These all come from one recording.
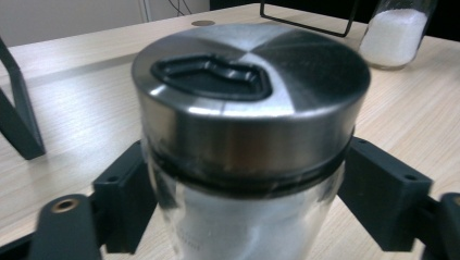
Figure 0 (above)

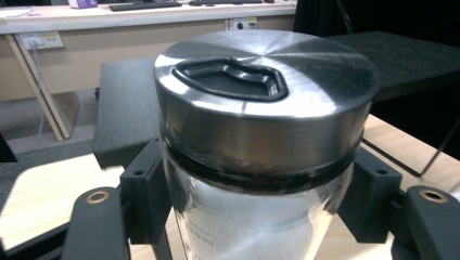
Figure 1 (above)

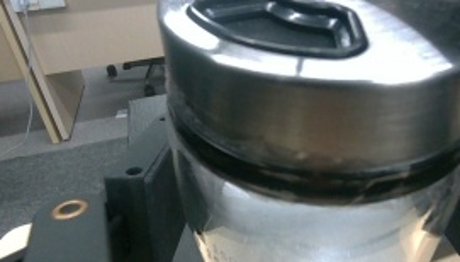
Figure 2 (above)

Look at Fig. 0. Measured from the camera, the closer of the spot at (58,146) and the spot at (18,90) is the spot at (58,146).
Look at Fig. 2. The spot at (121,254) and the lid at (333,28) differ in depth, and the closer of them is the lid at (333,28).
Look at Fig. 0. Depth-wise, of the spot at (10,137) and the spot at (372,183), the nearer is the spot at (372,183).
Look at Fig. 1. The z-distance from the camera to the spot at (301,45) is 7.1 centimetres.
